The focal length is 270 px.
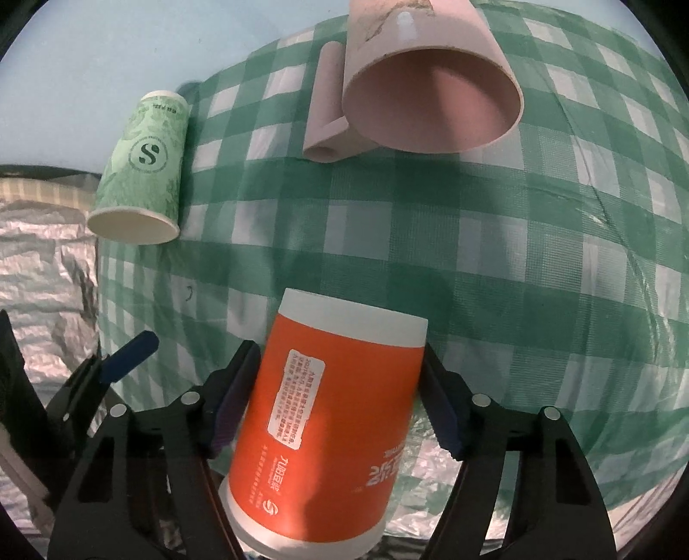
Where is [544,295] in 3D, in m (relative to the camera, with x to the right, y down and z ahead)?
(0.099, 0.007, 0.097)

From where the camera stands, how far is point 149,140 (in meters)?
0.148

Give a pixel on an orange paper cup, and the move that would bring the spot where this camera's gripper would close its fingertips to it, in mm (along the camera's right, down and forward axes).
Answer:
[332, 414], offset (-2, 5, -54)

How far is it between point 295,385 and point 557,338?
0.121 m

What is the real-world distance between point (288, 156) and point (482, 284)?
13.3 cm

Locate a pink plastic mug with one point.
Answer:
[426,78]

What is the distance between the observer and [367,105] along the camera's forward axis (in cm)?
9.4

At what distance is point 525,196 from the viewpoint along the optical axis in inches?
3.94

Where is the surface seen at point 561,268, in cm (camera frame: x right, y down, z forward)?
(10.9, -0.6, 9.3)

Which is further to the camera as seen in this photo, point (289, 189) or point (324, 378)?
point (289, 189)

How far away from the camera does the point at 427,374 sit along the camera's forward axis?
9.4 centimetres

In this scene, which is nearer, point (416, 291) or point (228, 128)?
point (416, 291)

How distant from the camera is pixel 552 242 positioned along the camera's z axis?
95mm

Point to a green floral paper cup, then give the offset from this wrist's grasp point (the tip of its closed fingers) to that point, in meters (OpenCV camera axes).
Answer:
(142, 172), offset (-0.139, -0.113, 0.014)

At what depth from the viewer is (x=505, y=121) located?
81 millimetres

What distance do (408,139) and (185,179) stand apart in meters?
0.189

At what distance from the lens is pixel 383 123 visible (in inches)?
4.19

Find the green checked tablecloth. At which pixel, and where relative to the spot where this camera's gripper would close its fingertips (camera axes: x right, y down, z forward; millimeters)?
(517, 259), offset (84, -46, -26)

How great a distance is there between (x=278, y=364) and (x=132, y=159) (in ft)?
0.597

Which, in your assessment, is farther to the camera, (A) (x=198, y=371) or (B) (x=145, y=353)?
(A) (x=198, y=371)

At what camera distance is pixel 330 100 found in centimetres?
12.3
